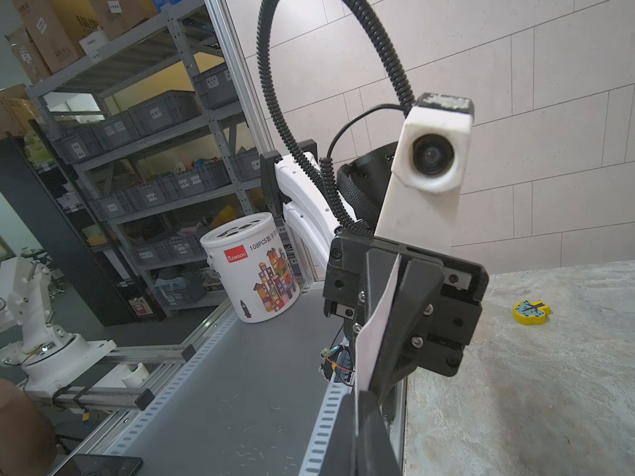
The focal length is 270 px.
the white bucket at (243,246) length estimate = 26 centimeters
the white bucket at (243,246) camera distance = 62 centimeters
